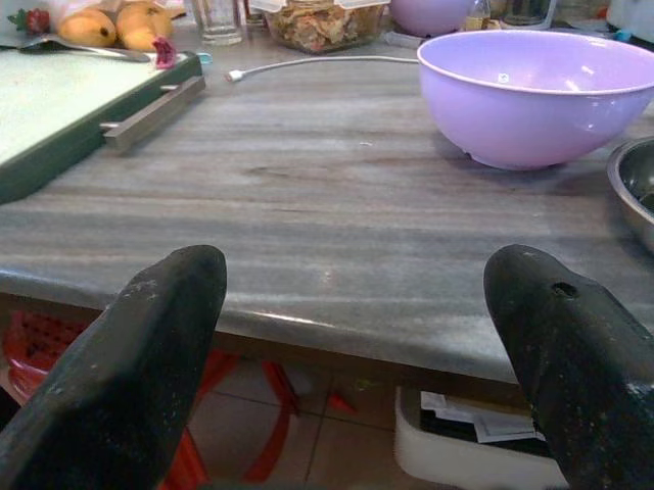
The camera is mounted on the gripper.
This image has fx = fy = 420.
Input: Say which is more distant from the camera: the spot at [336, 256] or the spot at [359, 36]. Reply in plain English.
Output: Looks like the spot at [359, 36].
Input: Say which is more distant from the camera: the spot at [16, 105] or the spot at [90, 258]. Reply in plain English.
Output: Looks like the spot at [16, 105].
Input: Say which is more distant from the camera: the spot at [124, 158] or the spot at [266, 104]. Reply in plain English.
Output: Looks like the spot at [266, 104].
Input: How far off is the spot at [495, 120] from whoever took this picture (millimetres)? Reply in plain English.
Output: About 223 millimeters from the camera.
